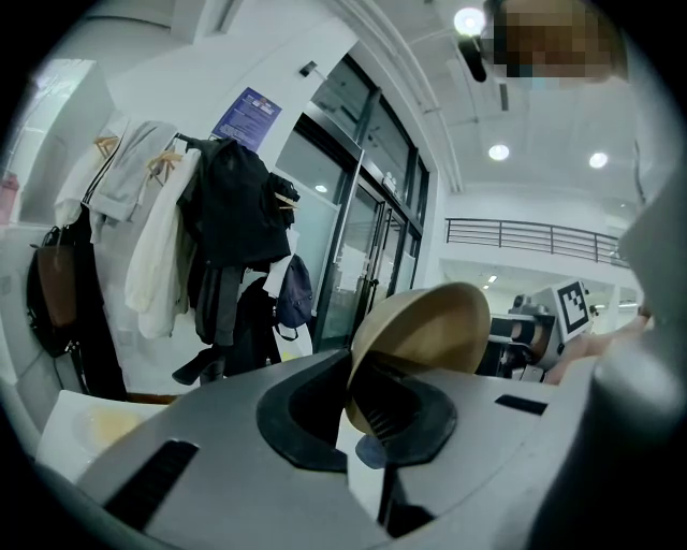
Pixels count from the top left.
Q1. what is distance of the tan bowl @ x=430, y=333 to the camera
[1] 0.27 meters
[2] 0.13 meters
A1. [2] 0.13 meters

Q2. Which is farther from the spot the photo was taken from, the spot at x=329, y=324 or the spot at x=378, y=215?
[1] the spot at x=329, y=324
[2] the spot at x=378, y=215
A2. [2] the spot at x=378, y=215

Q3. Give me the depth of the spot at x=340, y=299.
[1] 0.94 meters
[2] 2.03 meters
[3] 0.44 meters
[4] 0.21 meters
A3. [2] 2.03 meters

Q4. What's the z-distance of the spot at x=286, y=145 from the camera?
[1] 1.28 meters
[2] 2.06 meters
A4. [1] 1.28 meters

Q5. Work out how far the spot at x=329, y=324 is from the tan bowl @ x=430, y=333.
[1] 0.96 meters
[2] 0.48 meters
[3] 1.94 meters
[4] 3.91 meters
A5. [3] 1.94 meters

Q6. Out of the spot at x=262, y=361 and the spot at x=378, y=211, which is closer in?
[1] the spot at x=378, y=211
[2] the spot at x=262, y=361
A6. [2] the spot at x=262, y=361

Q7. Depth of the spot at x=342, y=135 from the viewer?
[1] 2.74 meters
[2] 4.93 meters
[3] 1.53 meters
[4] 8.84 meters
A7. [3] 1.53 meters

